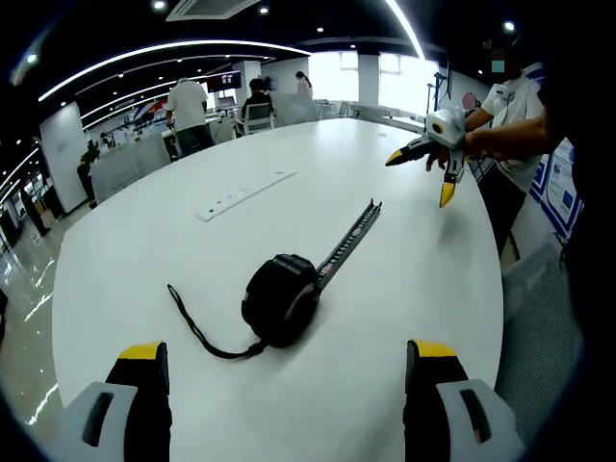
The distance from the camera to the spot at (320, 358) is 19 centimetres.
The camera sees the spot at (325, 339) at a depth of 20 centimetres.
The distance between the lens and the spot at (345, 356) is 19 centimetres.
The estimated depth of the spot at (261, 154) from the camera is 62 centimetres.
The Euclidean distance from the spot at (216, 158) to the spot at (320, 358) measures 69 centimetres.
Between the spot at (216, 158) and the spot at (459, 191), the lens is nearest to the spot at (459, 191).
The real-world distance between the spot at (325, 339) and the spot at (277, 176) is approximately 40 centimetres.
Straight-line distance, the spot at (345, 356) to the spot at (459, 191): 57 centimetres.
